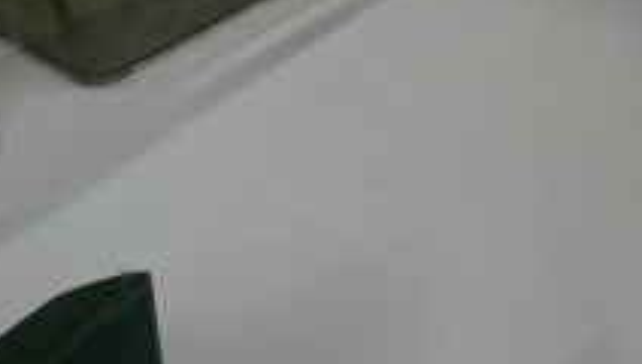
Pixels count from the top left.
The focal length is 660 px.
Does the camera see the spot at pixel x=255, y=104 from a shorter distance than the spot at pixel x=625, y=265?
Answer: no
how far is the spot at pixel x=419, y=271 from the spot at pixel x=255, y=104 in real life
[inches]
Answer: 3.3 inches
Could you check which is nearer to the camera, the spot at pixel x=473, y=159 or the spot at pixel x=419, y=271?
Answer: the spot at pixel x=419, y=271
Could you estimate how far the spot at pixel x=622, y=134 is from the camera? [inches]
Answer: 8.7 inches
